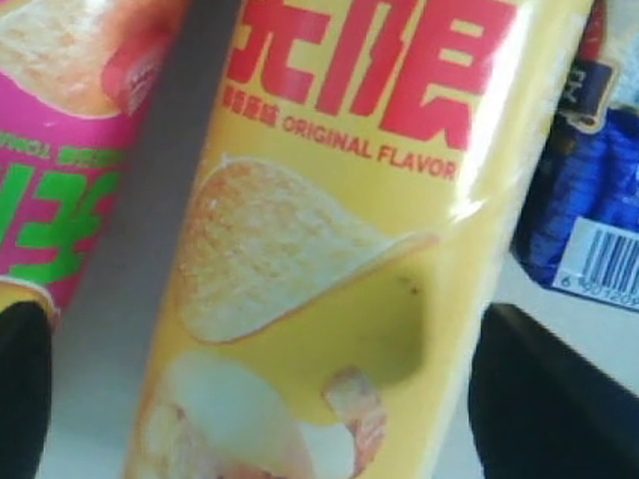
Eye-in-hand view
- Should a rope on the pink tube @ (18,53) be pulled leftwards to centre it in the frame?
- no
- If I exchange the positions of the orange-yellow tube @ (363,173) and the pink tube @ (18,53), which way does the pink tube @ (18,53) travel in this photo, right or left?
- right
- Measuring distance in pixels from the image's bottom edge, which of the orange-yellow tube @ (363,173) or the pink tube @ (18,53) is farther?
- the pink tube
